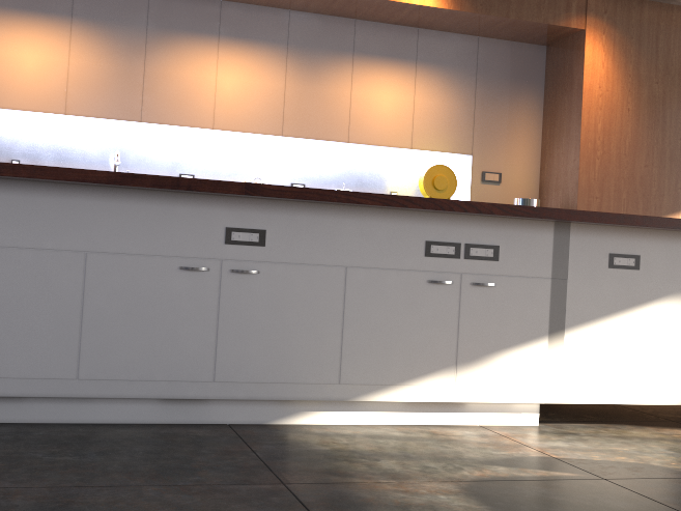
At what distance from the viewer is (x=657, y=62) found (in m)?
6.65

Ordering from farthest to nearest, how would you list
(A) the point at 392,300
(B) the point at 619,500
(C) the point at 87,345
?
(A) the point at 392,300 → (C) the point at 87,345 → (B) the point at 619,500

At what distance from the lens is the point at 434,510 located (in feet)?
8.40

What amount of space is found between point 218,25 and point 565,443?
3892mm

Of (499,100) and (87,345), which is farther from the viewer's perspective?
(499,100)

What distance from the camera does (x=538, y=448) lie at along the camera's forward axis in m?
3.57

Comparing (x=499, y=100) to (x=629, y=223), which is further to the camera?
(x=499, y=100)

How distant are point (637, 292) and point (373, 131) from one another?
2882mm

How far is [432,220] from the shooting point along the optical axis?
3.89m

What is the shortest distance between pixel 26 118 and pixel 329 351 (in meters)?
3.42

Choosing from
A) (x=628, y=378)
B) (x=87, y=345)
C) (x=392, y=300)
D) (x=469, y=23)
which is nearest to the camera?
(x=87, y=345)

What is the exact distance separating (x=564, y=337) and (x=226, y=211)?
5.27ft

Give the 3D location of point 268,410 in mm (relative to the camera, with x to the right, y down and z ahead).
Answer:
(-290, 632, 3752)

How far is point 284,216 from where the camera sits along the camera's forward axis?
146 inches

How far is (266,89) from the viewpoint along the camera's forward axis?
21.0 ft

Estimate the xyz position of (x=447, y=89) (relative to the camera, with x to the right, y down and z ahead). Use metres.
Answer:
(0.79, -1.23, 6.78)

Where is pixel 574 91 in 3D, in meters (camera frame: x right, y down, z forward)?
(1.69, -1.18, 6.58)

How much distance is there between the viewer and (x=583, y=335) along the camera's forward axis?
13.5 ft

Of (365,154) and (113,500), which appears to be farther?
(365,154)

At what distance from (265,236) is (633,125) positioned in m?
3.88

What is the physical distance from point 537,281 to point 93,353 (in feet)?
6.23

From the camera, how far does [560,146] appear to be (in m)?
6.74

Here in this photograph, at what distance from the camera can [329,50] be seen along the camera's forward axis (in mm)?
6513
